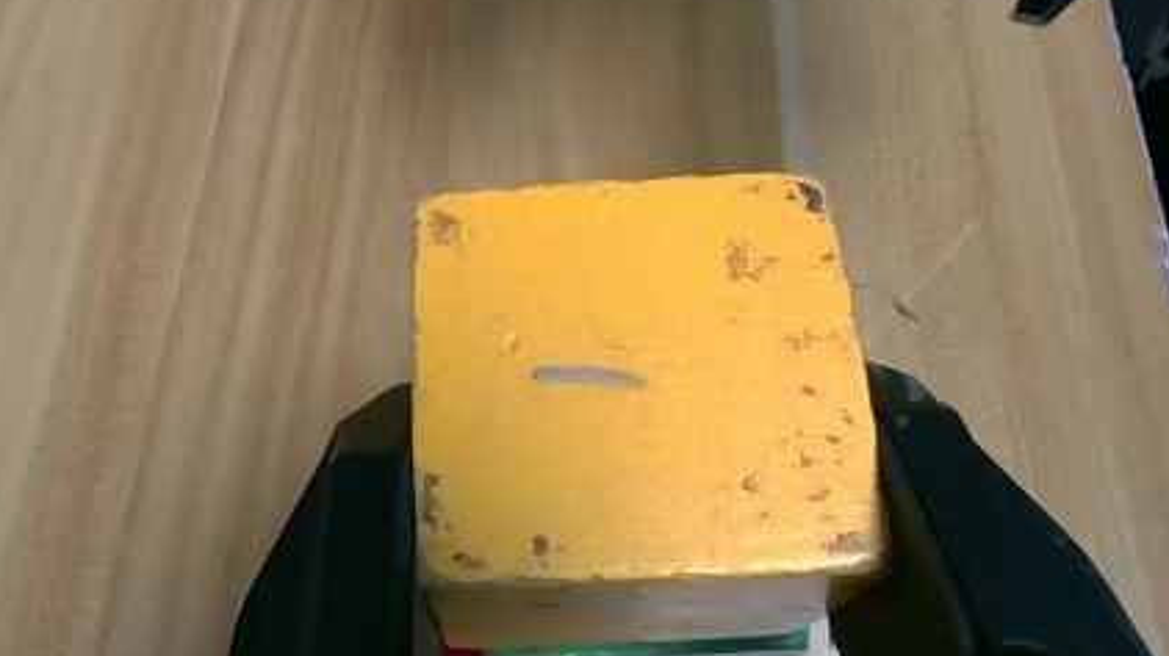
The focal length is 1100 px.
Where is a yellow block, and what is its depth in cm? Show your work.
Pixel: (646, 438)
Edge pixels: (414, 423), (865, 398)
Apparent size = √((865 − 414)² + (423 − 398)²) = 452 px
True size ≈ 4.3 cm
Distance from the camera = focal length × true size / apparent size = 1100 × 4.3 / 452 = 10.5 cm
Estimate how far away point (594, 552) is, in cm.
9.9
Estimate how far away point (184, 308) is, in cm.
25.0
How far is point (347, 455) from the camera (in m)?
0.106
